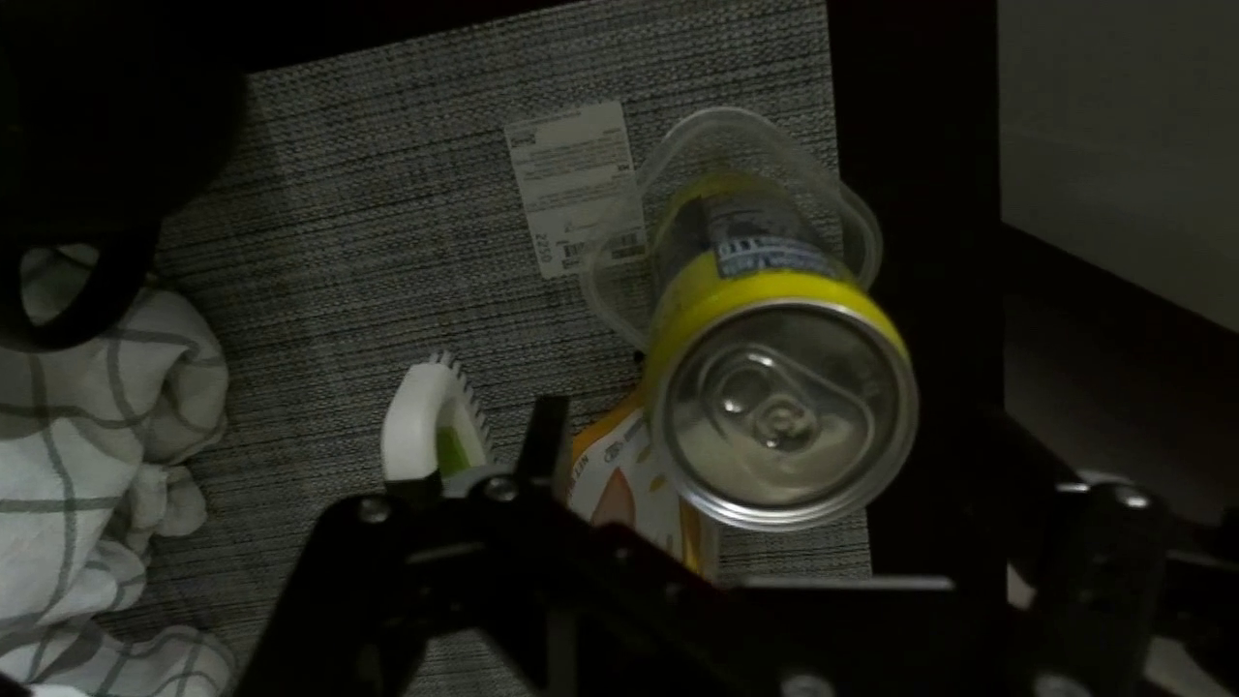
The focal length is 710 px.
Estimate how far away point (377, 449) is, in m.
0.33
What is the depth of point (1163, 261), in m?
0.36
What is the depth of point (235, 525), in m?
0.35
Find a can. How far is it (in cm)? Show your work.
Pixel: (780, 383)
Edge pixels: (652, 443), (855, 283)
Span in the image = sqrt((855 - 652)**2 + (443 - 283)**2) = 258 px
Actual span ~ 5.5 cm
Depth = focal length * actual span / span in the image = 710 * 5.5 / 258 = 15.1 cm
